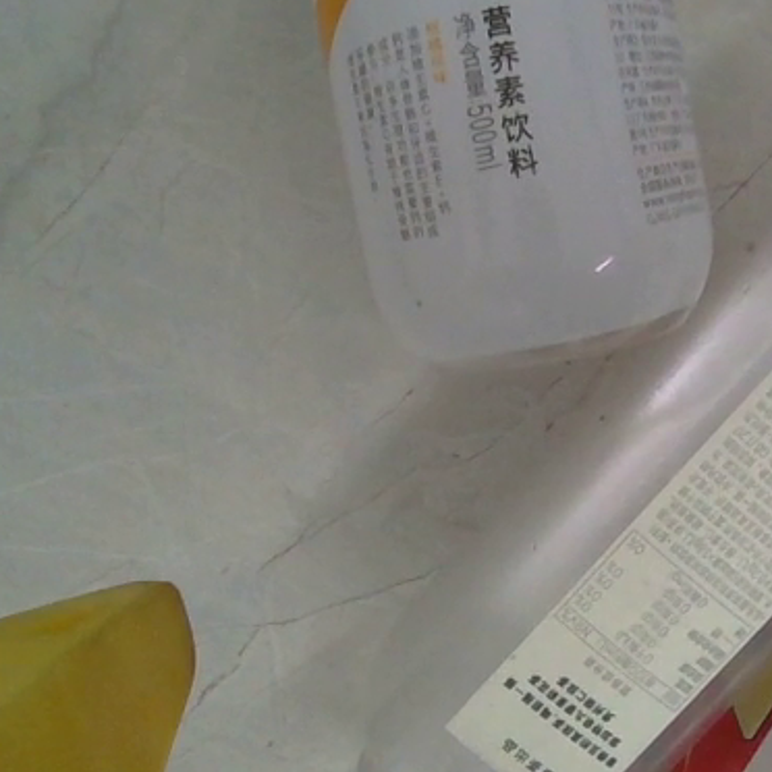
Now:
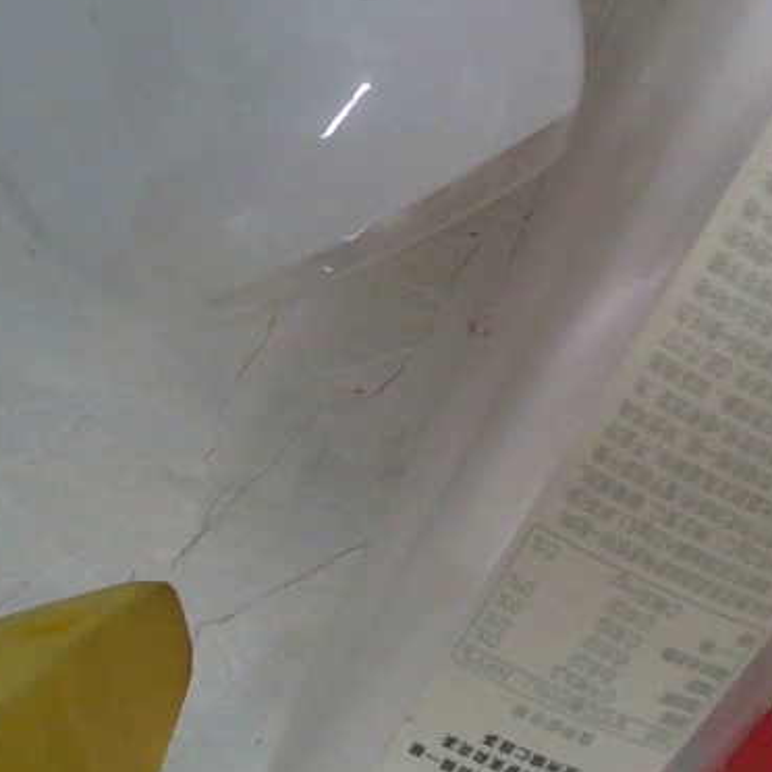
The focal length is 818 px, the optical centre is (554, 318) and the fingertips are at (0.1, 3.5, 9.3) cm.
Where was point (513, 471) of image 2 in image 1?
[631, 492]
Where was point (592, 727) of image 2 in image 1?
[632, 681]
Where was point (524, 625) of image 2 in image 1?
[608, 598]
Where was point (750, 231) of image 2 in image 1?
out of view
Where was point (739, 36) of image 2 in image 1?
out of view
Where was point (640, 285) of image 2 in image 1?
[729, 396]
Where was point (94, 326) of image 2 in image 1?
[277, 368]
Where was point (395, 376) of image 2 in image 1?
[484, 450]
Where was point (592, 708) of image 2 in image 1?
[635, 667]
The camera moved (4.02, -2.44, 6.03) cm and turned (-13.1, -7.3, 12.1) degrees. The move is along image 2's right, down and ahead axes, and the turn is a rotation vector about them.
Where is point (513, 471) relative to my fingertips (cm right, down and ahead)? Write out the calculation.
Same point in image 1: (631, 492)
Lens distortion: small
Without the rotation = (631, 492) rotated by (13.1, 7.3, -12.1) degrees = (751, 274)
Shift in x = 751 - 513 = 238 px
Pixels from centre = 751 - 554 = 197 px
Depth = (focal length * move right - pixels from centre * move ahead) / shift = (818 * 4.02 - 197 * 6.03) / 238 = (3288.36 - 1187.91) / 238 = 2100.45 / 238 = 8.8 cm
Right of the camera = (x - centre x) * depth / focal length = (513 - 554) * 8.8 / 818 = -0.4 cm
Down from the camera = (y - centre y) * depth / focal length = (471 - 318) * 8.8 / 818 = 1.6 cm
Offset = (right, down, depth) - fingertips = (-0.4, 1.6, 8.8) - (0.1, 3.5, 9.3) = (-0.5, -1.9, -0.5) cm
Would closing now pinch that exact spot? no
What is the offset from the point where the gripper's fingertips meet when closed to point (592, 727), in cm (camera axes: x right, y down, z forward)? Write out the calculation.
Same point in image 1: (632, 681)
Lens distortion: small
Without the rotation = (632, 681) rotated by (13.1, 7.3, -12.1) degrees = (782, 448)
Shift in y = 448 - 727 = -279 px
Pixels from centre = 448 - 318 = 130 px
Depth = (focal length * move down - pixels from centre * move ahead) / shift = (818 * (-2.44) - 130 * 6.03) / (-279) = (-1995.92 - 783.9) / (-279) = -2779.82 / (-279) = 10.0 cm
Right of the camera = (x - centre x) * depth / focal length = (592 - 554) * 10.0 / 818 = 0.5 cm
Down from the camera = (y - centre y) * depth / focal length = (727 - 318) * 10.0 / 818 = 5.0 cm
Offset = (right, down, depth) - fingertips = (0.5, 5.0, 10.0) - (0.1, 3.5, 9.3) = (0.4, 1.5, 0.7) cm
Would closing now pinch that exact spot? maybe
